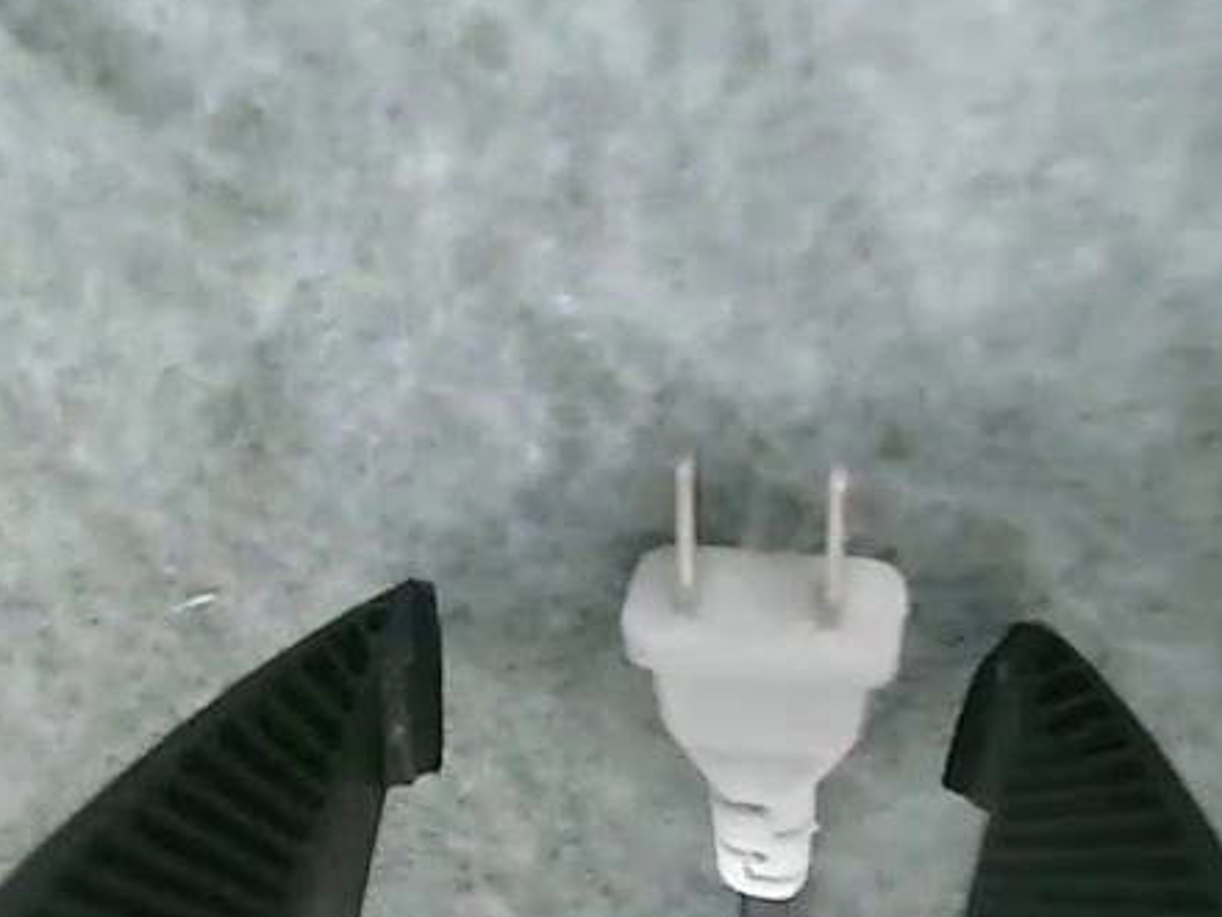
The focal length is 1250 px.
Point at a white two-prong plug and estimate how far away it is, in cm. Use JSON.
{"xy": [767, 657], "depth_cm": 12.1}
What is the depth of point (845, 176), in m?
0.10
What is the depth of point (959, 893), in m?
0.14
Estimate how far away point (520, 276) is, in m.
0.11
